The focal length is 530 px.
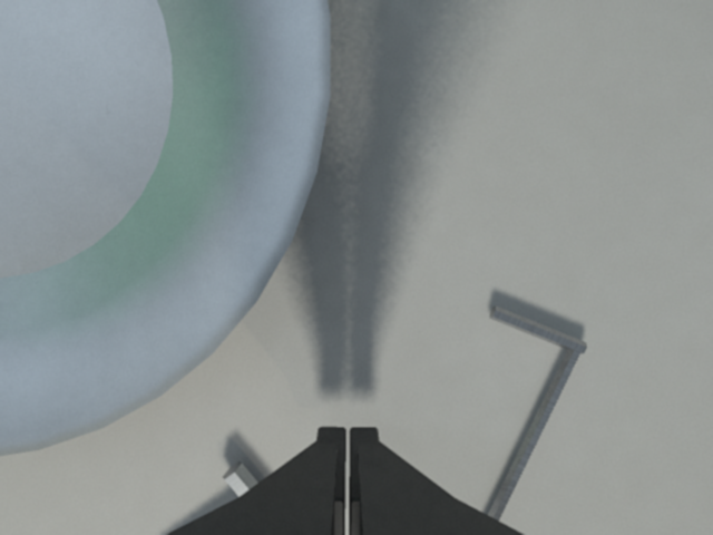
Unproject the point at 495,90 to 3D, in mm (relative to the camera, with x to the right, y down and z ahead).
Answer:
(33, -41, 124)

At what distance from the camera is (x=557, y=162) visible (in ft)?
0.416

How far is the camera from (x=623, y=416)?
0.137 m

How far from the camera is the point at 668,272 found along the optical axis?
0.131 meters

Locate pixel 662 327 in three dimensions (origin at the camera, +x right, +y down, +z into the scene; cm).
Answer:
(7.7, 1.5, 13.3)

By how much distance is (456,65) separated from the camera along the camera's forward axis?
0.123 m

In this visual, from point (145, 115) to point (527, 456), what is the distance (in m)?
0.124

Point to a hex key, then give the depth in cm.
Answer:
(547, 402), 13.3 cm

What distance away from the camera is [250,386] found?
0.441 ft

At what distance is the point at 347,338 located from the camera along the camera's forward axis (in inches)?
5.23

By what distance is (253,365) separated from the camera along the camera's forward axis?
134 millimetres

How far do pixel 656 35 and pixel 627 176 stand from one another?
3.3 cm

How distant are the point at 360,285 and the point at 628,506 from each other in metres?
0.093

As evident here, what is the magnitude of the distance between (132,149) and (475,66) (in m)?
0.082

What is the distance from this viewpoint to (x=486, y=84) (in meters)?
0.124
